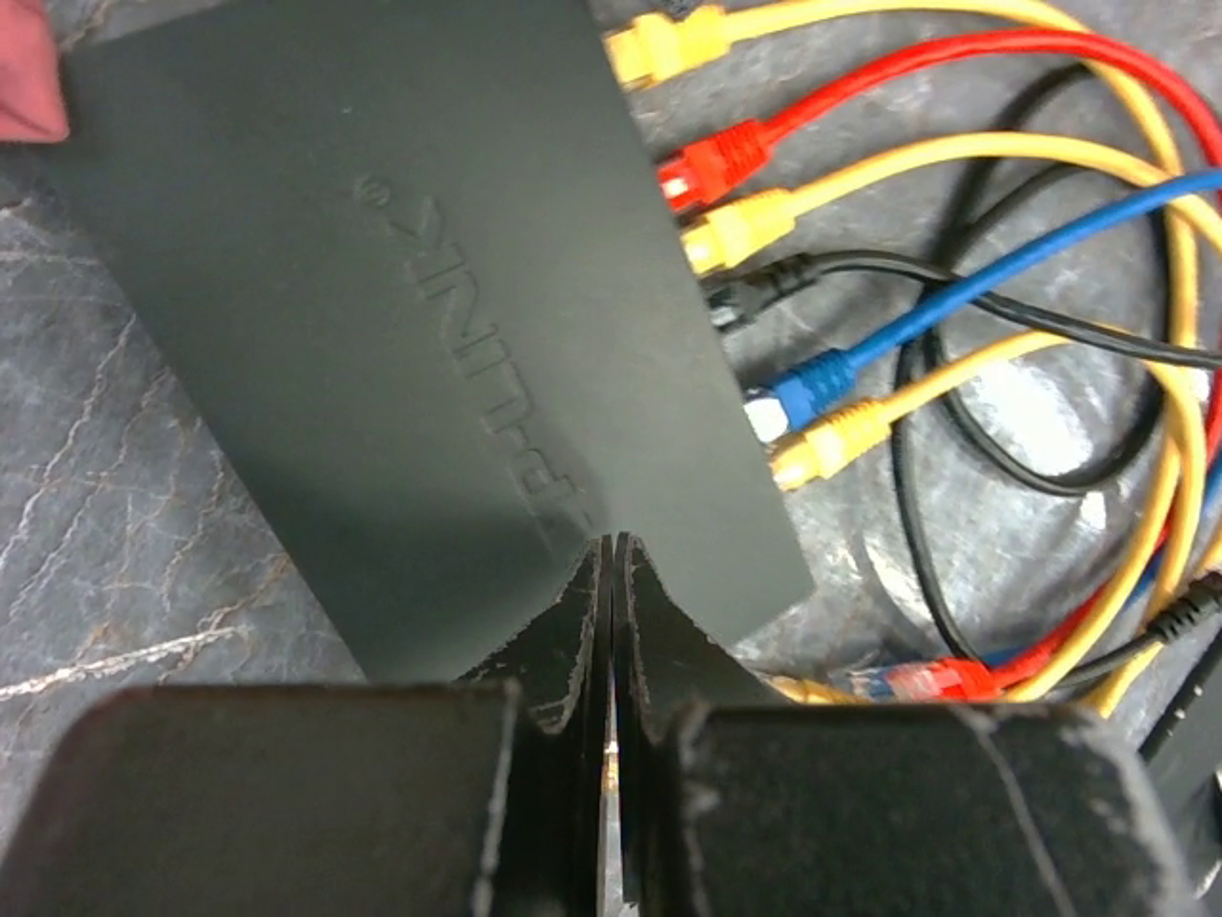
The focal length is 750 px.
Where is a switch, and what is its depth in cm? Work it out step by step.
Location: (285, 381)
Opposite edges: (209, 423), (676, 243)
Size in pixels = sqrt((676 - 209)^2 + (423 - 243)^2) = 500 px
Physical size ≈ 9.6 cm
Depth = focal length * physical size / size in pixels = 750 * 9.6 / 500 = 14.4 cm
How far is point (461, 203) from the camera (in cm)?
14.1
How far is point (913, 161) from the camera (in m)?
0.191
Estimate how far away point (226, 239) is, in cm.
12.8
